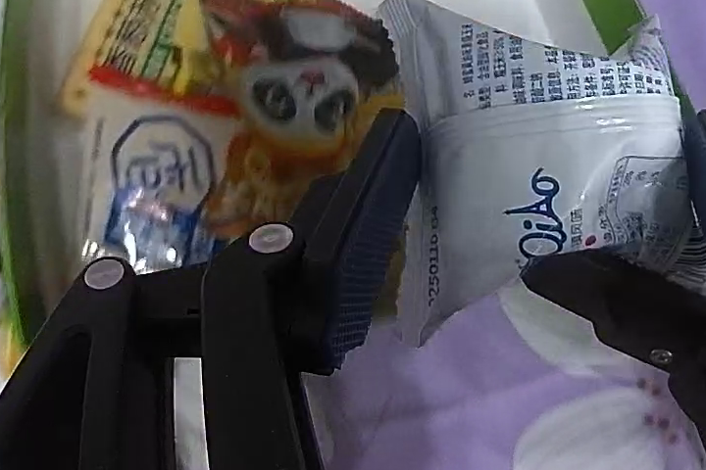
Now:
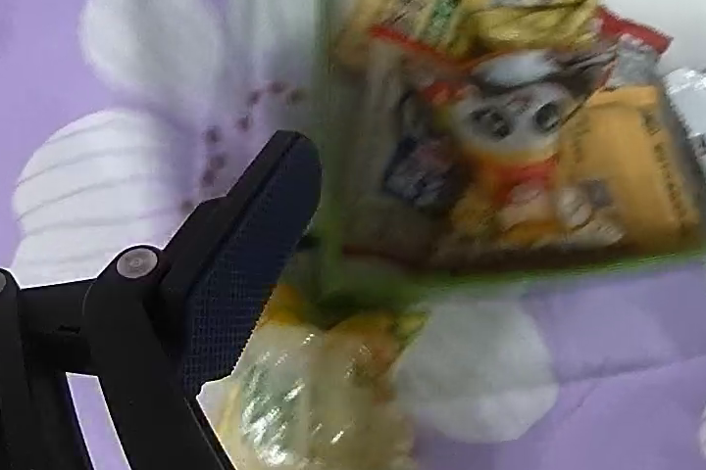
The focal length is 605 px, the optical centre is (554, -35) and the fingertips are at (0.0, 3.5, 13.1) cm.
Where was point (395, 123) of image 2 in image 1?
[112, 172]
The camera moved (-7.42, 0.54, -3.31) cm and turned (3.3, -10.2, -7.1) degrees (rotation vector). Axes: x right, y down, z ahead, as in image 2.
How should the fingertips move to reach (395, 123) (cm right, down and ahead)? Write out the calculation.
Match in image 1: (112, 172)
Lens distortion: too large to triangulate
Depth ≈ 21.5 cm
Right of the camera ≈ -5.9 cm
Down from the camera ≈ 5.9 cm
Offset = (right, down, depth) − fingertips = (-5.9, 5.9, 21.5) − (0.0, 3.5, 13.1) = (-5.9, 2.4, 8.4) cm
Between the fingers? no
